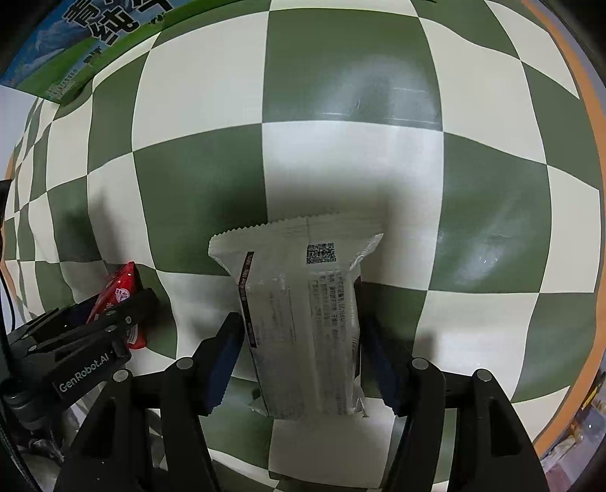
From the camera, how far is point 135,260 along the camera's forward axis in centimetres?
12.0

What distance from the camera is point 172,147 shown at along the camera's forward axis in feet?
0.309

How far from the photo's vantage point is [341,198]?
0.092 m

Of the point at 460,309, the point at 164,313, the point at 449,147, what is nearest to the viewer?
the point at 449,147

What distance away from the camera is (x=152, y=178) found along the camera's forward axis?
0.101 meters

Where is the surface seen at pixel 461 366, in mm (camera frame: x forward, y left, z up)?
(101, -93, -64)

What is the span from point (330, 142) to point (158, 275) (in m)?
0.118

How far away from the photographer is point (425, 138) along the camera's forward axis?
7.7 cm

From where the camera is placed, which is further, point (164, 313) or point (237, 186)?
point (164, 313)

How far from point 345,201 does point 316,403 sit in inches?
3.77

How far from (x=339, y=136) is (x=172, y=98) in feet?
0.284

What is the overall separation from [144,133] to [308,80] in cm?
8.7

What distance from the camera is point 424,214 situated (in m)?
0.085

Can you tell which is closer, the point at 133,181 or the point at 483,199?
the point at 483,199

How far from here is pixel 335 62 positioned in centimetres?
7.4

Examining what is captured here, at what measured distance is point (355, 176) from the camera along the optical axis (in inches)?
3.41

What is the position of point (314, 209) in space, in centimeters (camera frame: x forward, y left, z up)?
(9.8, -0.6, 2.0)

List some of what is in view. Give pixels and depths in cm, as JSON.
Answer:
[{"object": "silver snack pouch", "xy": [299, 314], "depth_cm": 9.2}]
